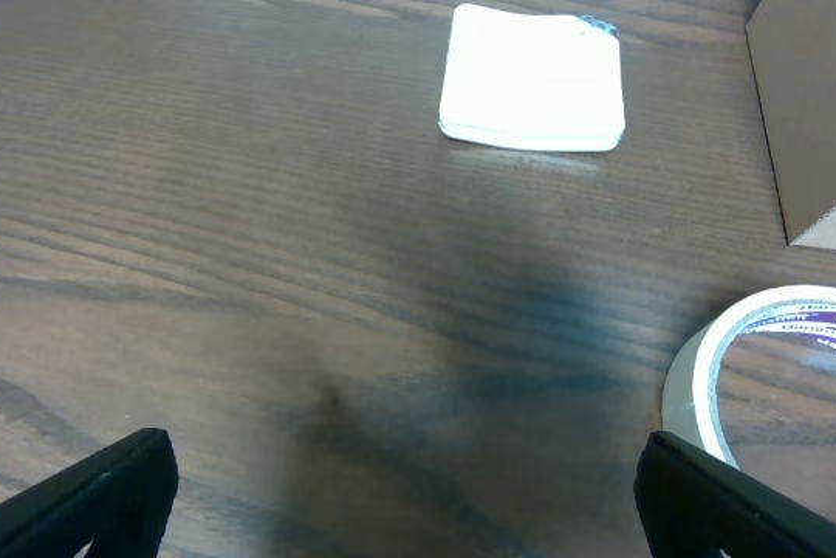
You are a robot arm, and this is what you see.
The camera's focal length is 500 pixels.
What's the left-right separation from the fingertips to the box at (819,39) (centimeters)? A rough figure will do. Right by 16 centimetres
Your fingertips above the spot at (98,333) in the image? No
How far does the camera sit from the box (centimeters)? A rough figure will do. 19 centimetres
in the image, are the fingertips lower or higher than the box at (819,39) Lower
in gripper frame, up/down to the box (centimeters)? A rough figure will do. Up by 7 centimetres
